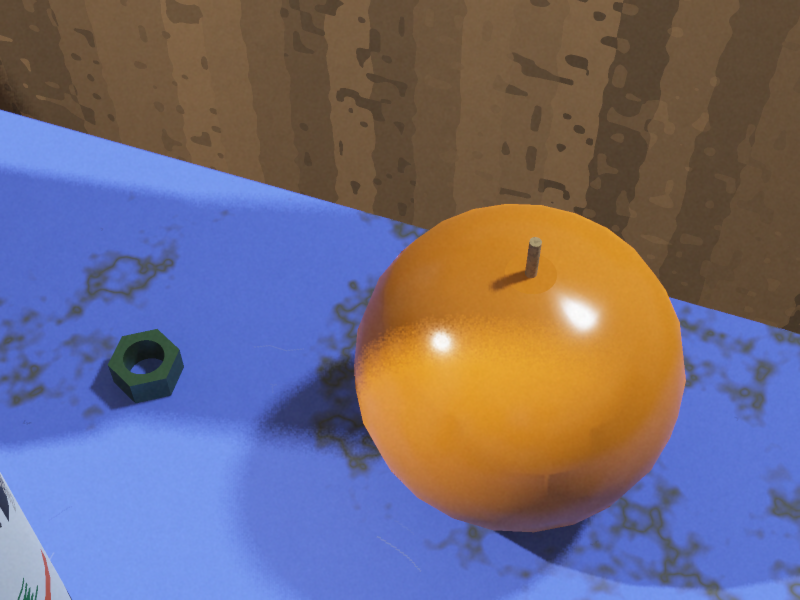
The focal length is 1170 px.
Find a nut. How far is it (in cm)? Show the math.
Location: (138, 352)
Endpoints: (111, 373), (181, 358)
Apparent span = sqrt((181 - 111)^2 + (373 - 358)^2) = 72 px
Actual span: about 1.8 cm
Distance = focal length * actual span / apparent span = 1170 * 1.8 / 72 = 29.2 cm
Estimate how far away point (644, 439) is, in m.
0.245
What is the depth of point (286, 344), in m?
0.315
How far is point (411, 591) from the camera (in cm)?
27.3
